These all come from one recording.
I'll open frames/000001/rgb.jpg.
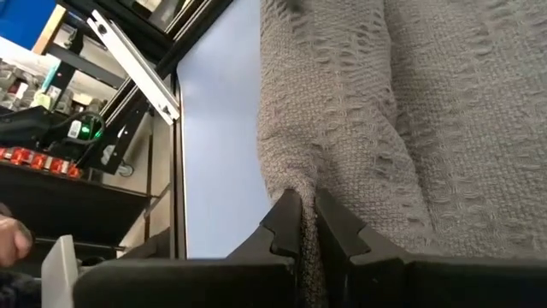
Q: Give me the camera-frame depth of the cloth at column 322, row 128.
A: 4.3 inches
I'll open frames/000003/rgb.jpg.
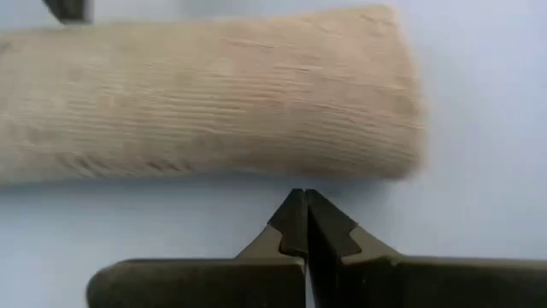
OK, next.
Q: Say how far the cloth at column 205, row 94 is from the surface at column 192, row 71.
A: 0.4 inches
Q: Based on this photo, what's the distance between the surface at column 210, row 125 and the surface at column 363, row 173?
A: 2.2 inches
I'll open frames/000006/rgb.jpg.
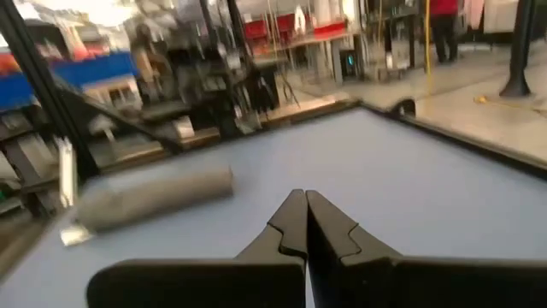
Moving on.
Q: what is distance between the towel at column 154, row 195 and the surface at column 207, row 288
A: 16.9 inches
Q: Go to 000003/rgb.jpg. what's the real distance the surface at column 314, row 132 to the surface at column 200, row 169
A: 1.7 inches
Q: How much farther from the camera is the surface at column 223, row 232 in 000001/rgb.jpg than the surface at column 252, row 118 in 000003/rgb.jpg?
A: 3.7 inches
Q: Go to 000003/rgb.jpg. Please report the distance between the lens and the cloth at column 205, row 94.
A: 3.8 inches
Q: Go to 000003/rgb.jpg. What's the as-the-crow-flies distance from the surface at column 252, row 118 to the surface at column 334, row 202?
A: 1.7 inches
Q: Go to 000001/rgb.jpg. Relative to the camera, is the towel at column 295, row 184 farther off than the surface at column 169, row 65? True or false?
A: False
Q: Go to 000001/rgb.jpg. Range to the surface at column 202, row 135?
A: 10.3 inches
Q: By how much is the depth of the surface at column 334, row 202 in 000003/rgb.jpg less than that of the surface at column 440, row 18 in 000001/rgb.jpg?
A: 1.7 inches
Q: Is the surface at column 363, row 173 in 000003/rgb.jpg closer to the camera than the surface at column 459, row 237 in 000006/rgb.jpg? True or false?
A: True
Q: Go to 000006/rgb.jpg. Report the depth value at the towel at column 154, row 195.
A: 16.7 inches
